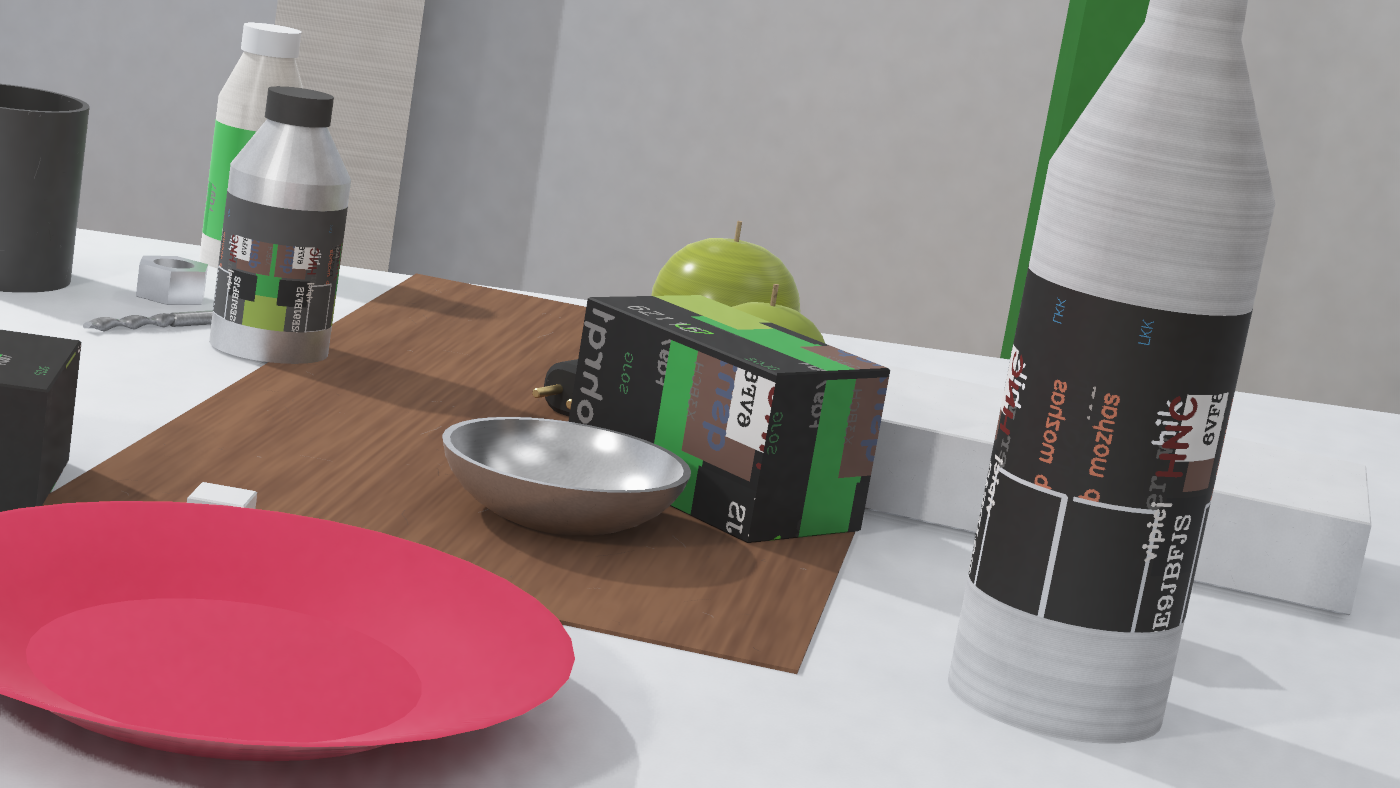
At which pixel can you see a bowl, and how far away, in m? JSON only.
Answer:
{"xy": [564, 465], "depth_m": 1.052}

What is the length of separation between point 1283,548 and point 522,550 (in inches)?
12.68

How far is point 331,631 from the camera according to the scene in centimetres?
84.5

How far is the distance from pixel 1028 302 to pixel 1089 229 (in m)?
0.039

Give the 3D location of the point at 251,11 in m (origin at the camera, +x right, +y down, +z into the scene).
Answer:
(-0.786, -0.671, 4.534)

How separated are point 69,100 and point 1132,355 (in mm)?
640

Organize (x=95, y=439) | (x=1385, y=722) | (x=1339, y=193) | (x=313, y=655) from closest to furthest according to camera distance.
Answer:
(x=313, y=655), (x=1385, y=722), (x=95, y=439), (x=1339, y=193)

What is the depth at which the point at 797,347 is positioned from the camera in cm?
106.3

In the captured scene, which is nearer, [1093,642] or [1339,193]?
[1093,642]

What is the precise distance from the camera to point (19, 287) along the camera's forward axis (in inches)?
48.78

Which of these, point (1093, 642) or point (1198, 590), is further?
point (1198, 590)

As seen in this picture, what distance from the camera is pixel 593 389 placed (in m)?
1.093

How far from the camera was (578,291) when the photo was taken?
14.371ft

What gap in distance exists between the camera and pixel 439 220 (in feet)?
14.629

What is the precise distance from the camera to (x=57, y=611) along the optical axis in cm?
82.0

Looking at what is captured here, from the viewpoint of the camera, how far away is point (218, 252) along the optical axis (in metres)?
1.359

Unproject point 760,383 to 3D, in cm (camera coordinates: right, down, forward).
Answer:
(2.4, -0.4, 101.7)

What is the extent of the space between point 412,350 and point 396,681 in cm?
45.4
